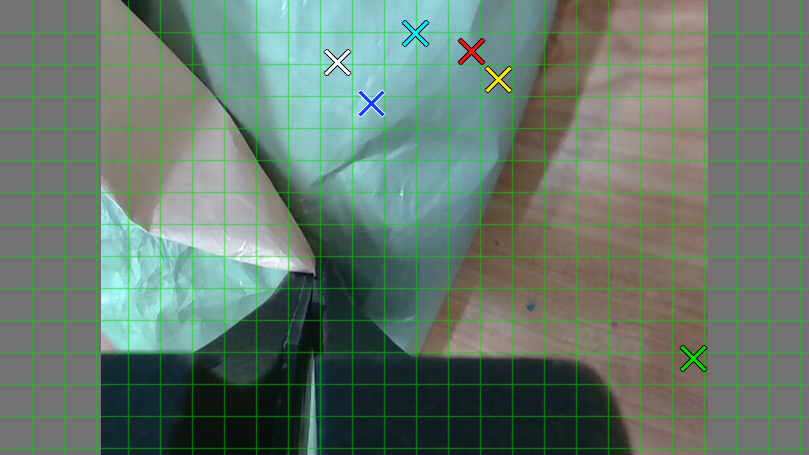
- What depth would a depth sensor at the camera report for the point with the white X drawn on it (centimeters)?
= 12.8
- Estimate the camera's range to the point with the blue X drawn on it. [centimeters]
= 12.8
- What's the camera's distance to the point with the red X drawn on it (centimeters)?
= 11.8
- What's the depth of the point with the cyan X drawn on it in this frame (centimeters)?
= 12.0
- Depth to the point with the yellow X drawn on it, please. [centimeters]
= 12.1
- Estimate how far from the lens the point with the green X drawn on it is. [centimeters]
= 12.3
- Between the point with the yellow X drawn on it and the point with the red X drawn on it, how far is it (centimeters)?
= 0.9
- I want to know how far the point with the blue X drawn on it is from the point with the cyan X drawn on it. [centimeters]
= 2.0
